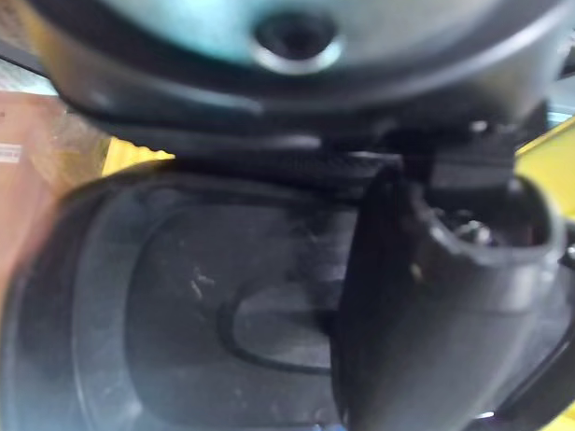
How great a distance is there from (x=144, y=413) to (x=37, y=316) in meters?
0.048

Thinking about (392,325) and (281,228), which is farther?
(281,228)

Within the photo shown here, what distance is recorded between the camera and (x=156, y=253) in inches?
3.47

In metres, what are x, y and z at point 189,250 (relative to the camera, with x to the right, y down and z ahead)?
(-0.031, 0.011, 0.088)

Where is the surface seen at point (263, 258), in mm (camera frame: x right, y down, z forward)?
(-8, 14, 89)

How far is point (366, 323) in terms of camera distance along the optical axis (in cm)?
6.7

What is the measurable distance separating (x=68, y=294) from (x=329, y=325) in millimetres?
76

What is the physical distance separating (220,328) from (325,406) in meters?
0.048

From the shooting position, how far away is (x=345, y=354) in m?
0.077

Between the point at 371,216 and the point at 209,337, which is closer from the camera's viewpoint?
the point at 371,216

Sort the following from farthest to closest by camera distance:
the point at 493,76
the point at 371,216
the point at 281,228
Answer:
the point at 281,228
the point at 371,216
the point at 493,76

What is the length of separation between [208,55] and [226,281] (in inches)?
2.48

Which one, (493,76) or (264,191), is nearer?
(493,76)

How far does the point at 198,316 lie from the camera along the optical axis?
0.298 feet

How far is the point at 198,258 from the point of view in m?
0.088

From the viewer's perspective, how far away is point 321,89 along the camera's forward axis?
0.166 feet

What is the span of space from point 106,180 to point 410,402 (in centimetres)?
9.7

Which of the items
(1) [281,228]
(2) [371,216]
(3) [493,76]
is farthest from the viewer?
(1) [281,228]

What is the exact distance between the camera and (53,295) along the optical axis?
0.246ft

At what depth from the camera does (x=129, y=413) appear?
9.1 centimetres

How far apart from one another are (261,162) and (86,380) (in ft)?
0.267

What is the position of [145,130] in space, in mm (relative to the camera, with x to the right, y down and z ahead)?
(-31, -19, 63)

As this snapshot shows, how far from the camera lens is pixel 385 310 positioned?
0.195 feet
